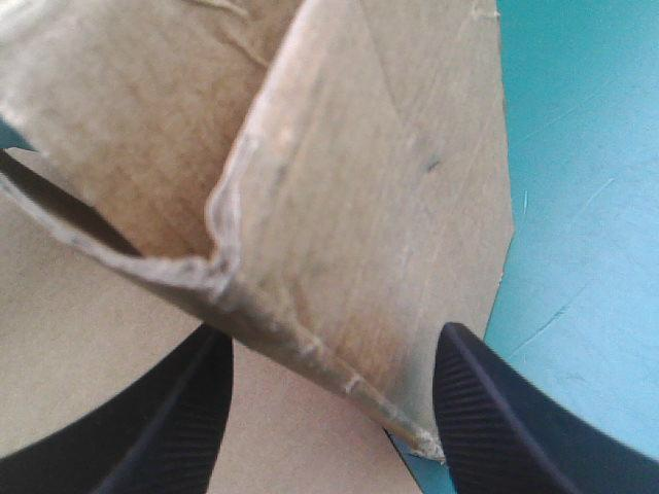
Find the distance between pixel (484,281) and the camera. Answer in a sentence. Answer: From the lens, pixel (484,281) is about 19 cm away.
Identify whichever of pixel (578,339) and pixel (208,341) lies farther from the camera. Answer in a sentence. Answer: Looking at pixel (578,339) and pixel (208,341), the one further back is pixel (578,339).
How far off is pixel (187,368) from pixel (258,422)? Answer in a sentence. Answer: Between pixel (258,422) and pixel (187,368), the distance is 15 cm.
